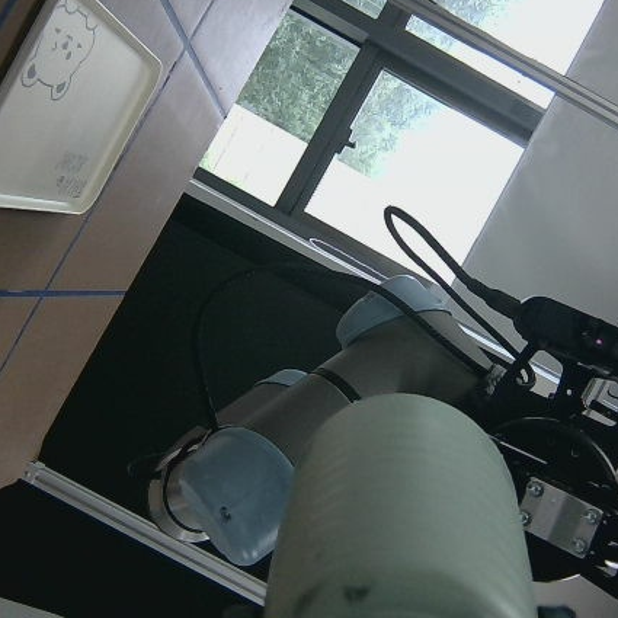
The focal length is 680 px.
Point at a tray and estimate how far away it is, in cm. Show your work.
Pixel: (71, 101)
Opposite edges: (12, 207), (115, 18)
Apparent size = sqrt((115 - 12)**2 + (207 - 18)**2) = 215 px
Physical size ~ 22.4 cm
Distance from the camera = focal length * physical size / apparent size = 680 * 22.4 / 215 = 70.8 cm
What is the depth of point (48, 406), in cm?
122.6
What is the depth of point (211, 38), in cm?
102.3
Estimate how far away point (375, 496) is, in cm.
13.9
